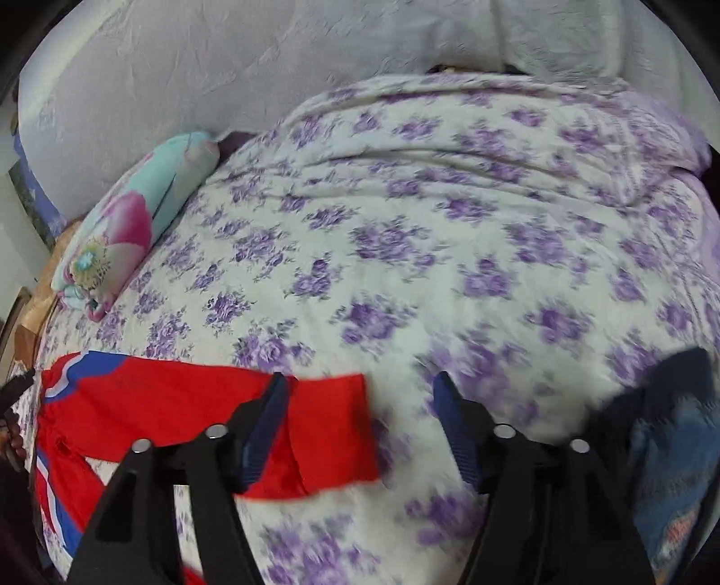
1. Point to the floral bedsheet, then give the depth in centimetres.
<405, 248>, 25.3 centimeters
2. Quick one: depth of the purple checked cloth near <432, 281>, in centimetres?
There isn't a purple checked cloth in this view.
